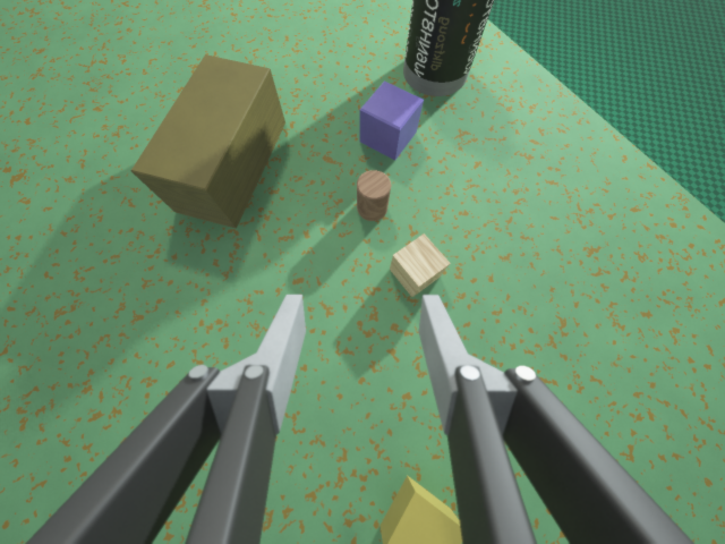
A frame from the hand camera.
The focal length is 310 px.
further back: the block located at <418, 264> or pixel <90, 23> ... Pixel <90, 23>
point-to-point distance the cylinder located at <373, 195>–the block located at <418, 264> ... 6cm
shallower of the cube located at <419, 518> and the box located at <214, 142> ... The cube
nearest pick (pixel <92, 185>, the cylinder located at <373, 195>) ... The cylinder located at <373, 195>
